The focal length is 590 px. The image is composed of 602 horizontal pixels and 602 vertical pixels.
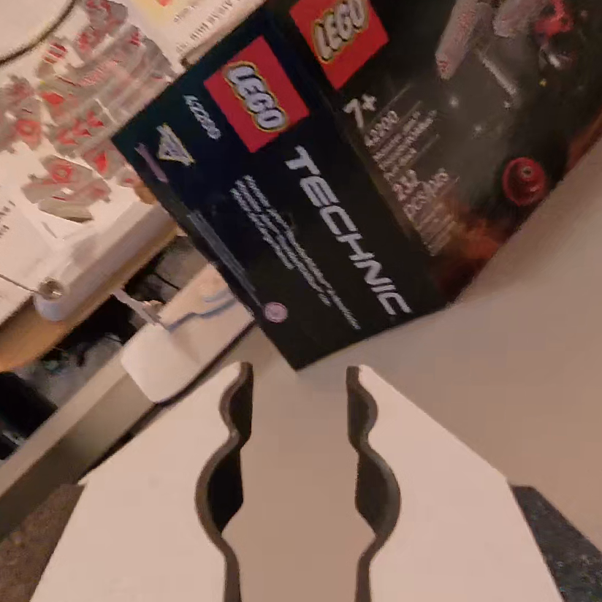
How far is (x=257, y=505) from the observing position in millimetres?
245

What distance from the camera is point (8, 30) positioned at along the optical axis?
35.1cm

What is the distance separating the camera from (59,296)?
1.027 ft

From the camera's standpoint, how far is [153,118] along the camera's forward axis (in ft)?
0.853

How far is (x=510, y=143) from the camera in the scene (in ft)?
0.924

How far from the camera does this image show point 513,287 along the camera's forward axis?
25.9 cm

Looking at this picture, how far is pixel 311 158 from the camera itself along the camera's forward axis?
0.251 metres
